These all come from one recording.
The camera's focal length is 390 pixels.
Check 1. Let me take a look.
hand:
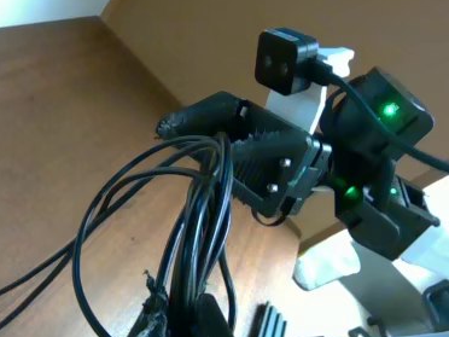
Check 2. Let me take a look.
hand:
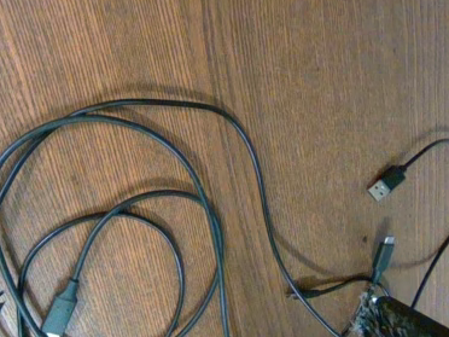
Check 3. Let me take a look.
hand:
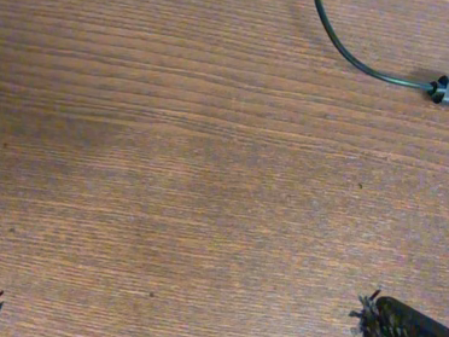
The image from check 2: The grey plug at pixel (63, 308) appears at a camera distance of 23.0 cm.
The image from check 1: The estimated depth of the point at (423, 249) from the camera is 38.5 cm.
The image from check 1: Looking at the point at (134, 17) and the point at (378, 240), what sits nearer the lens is the point at (378, 240).
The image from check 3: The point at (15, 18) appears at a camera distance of 20.1 cm.
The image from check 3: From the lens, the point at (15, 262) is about 17.5 cm away.
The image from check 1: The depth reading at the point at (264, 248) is 91.3 cm.
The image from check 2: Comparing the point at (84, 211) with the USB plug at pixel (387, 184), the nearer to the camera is the point at (84, 211).
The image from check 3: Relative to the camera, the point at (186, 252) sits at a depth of 18.9 cm.
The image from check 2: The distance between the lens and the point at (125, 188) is 23.6 cm.
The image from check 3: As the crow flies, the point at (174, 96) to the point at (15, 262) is 11.2 cm.
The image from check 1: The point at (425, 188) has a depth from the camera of 90.7 cm.
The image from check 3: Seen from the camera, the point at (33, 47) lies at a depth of 19.9 cm.
